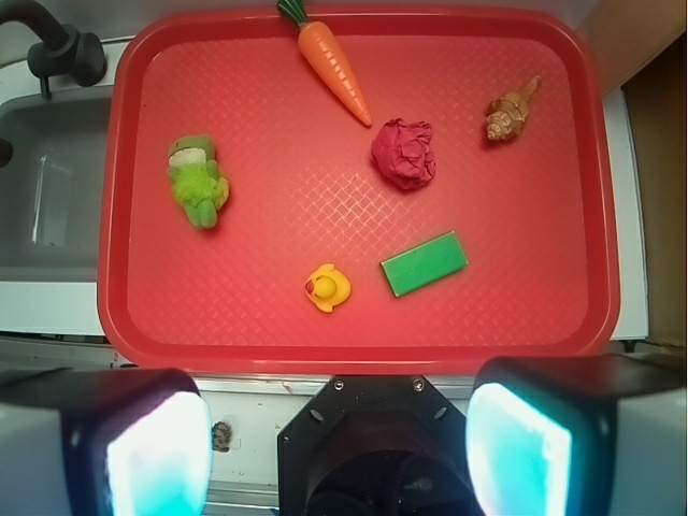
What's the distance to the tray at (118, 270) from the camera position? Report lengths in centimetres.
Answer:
29.5 centimetres.
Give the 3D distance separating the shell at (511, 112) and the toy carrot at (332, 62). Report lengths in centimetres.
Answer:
15.1 centimetres.
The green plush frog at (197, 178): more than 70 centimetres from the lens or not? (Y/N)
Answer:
N.
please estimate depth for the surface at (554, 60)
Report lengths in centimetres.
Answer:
30.1 centimetres.
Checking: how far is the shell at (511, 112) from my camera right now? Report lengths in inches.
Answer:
10.8 inches.
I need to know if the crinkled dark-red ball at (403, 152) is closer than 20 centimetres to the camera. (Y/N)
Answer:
N.
